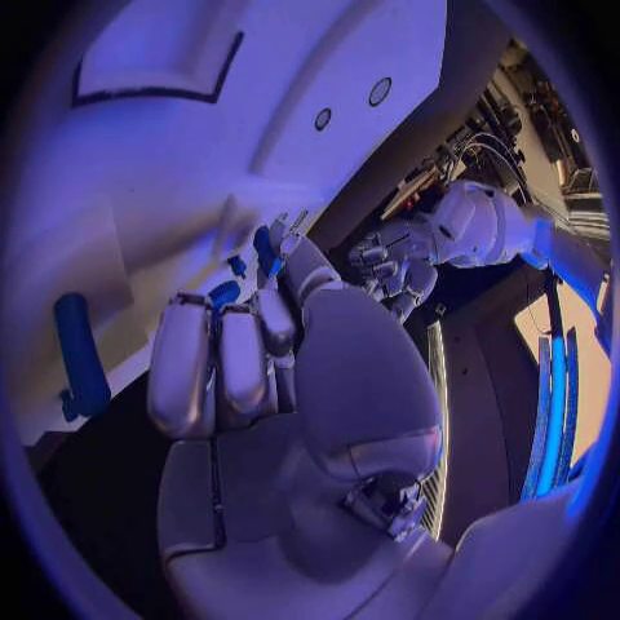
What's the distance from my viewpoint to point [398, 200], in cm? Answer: ~130.8 cm
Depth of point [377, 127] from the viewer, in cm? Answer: ~11.3 cm
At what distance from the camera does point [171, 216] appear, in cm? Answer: ~6.5 cm
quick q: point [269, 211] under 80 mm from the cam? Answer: No
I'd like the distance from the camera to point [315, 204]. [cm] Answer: ~17.9 cm
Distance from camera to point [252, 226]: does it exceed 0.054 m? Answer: Yes
